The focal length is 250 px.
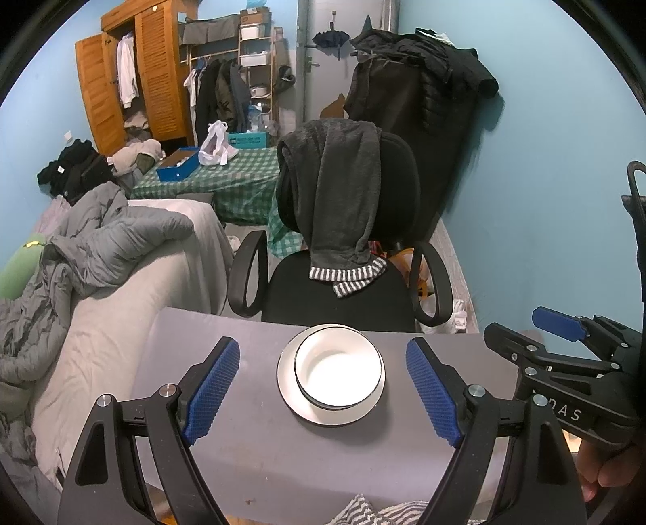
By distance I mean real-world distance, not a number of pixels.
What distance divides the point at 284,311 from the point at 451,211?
2.846ft

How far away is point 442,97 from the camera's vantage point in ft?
2.069

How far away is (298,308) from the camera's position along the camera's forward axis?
0.738m

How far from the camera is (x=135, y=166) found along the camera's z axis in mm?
1330

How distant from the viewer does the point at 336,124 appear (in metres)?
0.603

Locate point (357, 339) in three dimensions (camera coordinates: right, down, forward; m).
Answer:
(0.049, 0.091, 0.324)

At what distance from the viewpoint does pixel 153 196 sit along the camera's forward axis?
134.3 cm

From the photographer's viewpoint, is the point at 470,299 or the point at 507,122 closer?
the point at 507,122

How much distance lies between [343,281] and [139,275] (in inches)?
31.04

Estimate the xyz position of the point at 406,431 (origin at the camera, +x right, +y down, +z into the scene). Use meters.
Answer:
(0.147, 0.275, 0.345)

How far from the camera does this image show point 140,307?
0.710m

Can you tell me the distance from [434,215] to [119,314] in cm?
144.4

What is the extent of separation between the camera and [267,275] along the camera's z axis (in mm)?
795

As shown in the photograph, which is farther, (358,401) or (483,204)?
(483,204)

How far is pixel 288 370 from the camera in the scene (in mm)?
369

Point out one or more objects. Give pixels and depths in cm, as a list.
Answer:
- bed (133, 283): 76.3 cm
- black office chair (323, 306): 74.8 cm
- grey counter (250, 456): 31.1 cm
- white bowl (339, 370): 29.9 cm
- plate (289, 388): 35.1 cm

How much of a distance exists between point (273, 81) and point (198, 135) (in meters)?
0.760

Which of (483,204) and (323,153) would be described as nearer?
(323,153)
